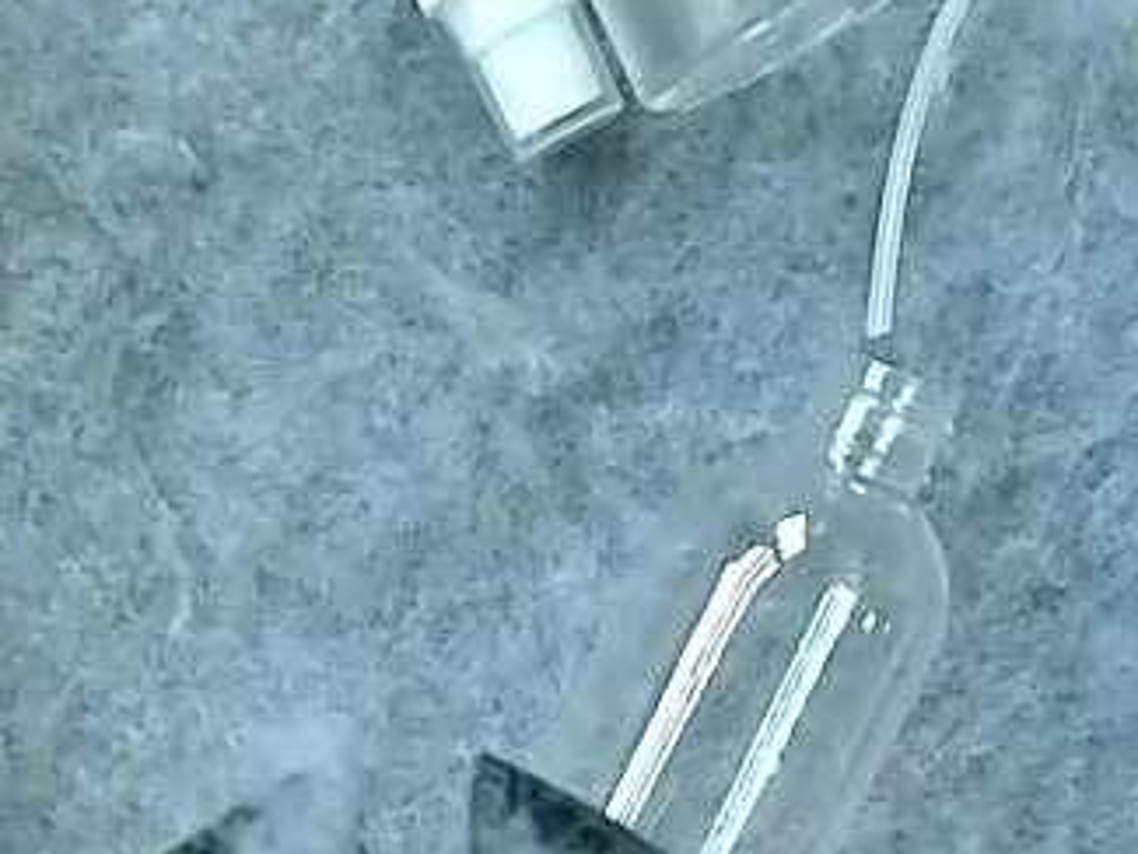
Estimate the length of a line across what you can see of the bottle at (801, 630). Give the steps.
Actual size ≈ 4.3 cm
Edge pixels: (652, 557), (916, 687)
Apparent size = √((916 - 652)² + (687 - 557)²) = 294 px
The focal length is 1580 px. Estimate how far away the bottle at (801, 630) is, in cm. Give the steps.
Distance = focal length × actual size / apparent size = 1580 × 4.3 / 294 = 23.1 cm
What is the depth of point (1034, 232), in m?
0.222
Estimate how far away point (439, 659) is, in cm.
24.5
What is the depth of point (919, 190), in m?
0.223
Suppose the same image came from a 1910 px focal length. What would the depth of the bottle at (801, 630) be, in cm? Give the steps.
Distance = focal length × actual size / apparent size = 1910 × 4.3 / 294 = 27.9 cm
